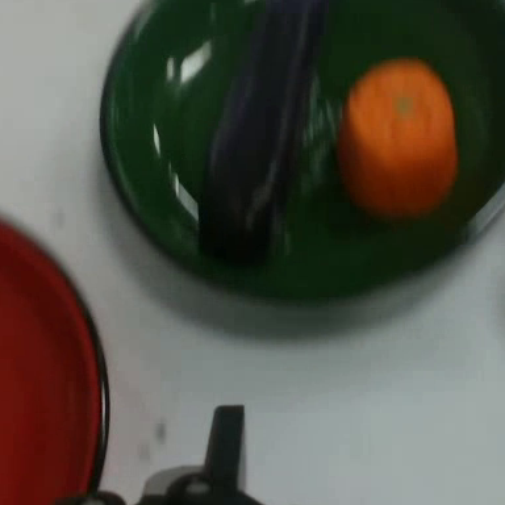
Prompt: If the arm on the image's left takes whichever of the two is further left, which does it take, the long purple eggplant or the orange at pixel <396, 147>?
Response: the long purple eggplant

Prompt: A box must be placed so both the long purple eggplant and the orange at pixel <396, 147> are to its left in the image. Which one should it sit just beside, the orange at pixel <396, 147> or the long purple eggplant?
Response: the orange

